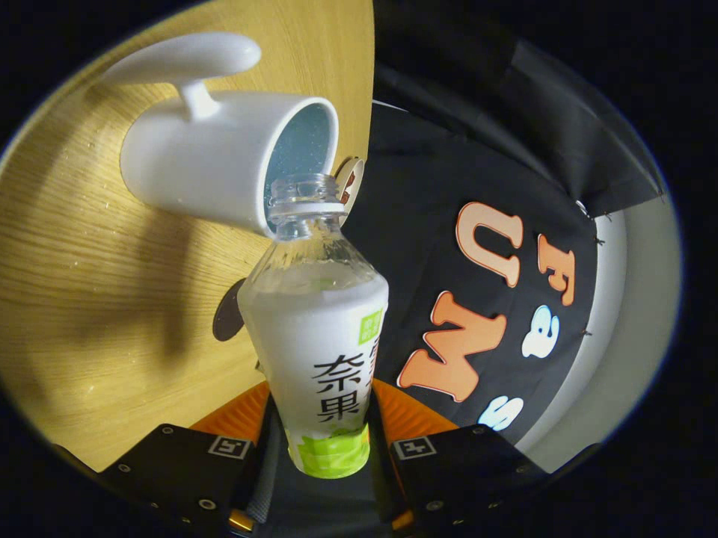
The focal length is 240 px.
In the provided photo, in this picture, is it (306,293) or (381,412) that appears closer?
(306,293)

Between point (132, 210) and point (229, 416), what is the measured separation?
0.522 feet

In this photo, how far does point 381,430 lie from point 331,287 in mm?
75

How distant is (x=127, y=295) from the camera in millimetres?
125

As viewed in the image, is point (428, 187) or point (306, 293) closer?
point (306, 293)

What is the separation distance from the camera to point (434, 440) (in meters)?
0.066

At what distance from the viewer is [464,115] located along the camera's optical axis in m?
0.662

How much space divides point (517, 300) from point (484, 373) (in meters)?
0.287

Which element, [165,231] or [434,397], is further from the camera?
[434,397]

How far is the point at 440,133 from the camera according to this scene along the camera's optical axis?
0.760 m

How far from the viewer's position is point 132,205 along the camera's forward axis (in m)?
0.104

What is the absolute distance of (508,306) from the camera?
2.186ft

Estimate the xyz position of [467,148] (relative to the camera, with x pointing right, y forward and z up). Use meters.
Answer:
(0.431, 0.761, 0.525)

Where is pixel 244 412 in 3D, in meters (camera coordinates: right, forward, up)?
(-0.052, 0.088, -0.078)

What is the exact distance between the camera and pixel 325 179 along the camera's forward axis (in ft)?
0.285

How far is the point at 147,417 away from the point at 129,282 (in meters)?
0.212

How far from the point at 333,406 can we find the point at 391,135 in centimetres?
91.7

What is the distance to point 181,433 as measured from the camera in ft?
0.175

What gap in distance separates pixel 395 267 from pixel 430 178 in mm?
368

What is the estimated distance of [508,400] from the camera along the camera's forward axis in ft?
2.014

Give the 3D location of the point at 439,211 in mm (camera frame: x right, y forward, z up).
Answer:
(252, 713, 205)

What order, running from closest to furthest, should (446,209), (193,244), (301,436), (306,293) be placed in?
(306,293) → (301,436) → (193,244) → (446,209)

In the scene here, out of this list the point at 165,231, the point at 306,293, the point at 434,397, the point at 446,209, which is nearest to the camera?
the point at 306,293
